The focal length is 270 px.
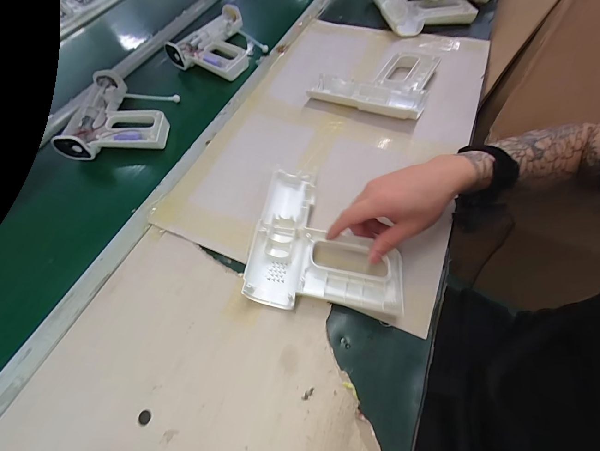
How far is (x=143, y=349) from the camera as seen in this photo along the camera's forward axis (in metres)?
0.320

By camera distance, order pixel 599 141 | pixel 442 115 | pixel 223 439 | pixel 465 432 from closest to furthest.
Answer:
1. pixel 223 439
2. pixel 599 141
3. pixel 465 432
4. pixel 442 115

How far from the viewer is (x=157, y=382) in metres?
0.302

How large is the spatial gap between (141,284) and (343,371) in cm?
27.8

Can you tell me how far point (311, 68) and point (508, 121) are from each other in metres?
0.522

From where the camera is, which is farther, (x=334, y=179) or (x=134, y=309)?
(x=334, y=179)

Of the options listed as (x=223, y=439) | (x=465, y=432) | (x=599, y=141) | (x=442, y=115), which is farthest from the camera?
(x=442, y=115)

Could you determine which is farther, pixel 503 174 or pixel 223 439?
pixel 503 174

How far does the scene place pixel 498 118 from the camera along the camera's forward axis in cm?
43.1

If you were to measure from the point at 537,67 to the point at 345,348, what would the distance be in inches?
17.96

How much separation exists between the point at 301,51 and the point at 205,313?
684mm

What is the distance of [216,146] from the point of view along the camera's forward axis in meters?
0.484

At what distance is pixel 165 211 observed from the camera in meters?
0.416

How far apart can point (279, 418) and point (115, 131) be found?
54.4 centimetres

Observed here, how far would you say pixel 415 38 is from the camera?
61.8 cm

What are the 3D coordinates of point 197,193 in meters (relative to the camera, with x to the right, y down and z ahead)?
(-0.163, -0.051, 0.433)

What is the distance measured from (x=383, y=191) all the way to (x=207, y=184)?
28.5cm

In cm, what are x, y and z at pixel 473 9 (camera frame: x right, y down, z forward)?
(39.3, -49.0, 61.6)

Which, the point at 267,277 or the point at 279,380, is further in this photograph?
the point at 267,277

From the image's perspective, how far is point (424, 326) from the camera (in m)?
0.310

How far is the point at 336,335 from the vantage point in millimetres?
312

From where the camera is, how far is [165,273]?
1.208 ft

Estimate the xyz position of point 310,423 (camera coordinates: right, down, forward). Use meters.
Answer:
(0.011, 0.198, 0.272)
